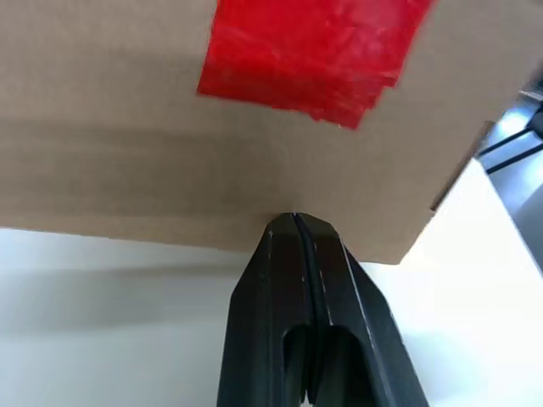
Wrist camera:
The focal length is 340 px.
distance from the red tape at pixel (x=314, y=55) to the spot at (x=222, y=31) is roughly 1.9 centimetres
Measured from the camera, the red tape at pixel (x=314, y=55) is 6.8 centimetres away.
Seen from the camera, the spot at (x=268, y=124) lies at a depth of 7.6 centimetres.
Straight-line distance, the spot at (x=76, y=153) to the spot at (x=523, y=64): 10.3 centimetres.
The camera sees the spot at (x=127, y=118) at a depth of 7.2 centimetres.
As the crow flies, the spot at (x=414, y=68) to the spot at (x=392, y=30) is 1.0 centimetres.
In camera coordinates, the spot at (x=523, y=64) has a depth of 7.4 centimetres.
